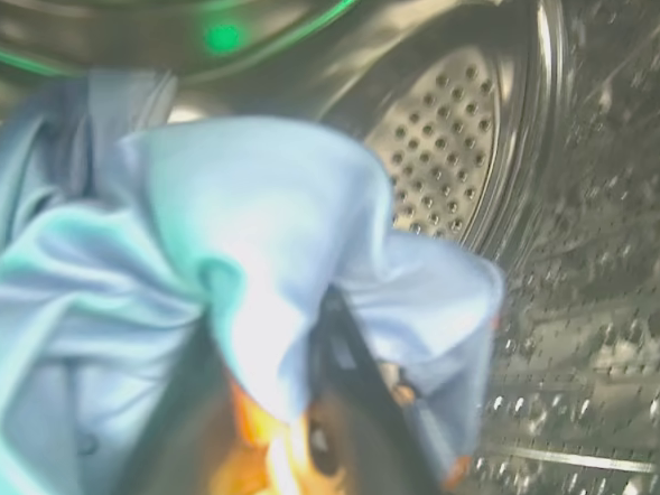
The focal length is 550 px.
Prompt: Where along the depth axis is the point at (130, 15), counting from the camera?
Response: 29.4 cm

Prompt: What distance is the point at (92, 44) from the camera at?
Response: 29.5 cm

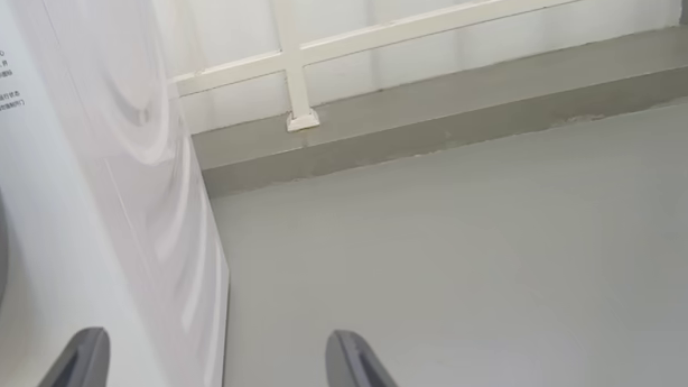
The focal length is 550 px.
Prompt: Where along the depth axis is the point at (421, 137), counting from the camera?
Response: 129.4 cm

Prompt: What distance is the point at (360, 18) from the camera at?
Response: 136.7 cm

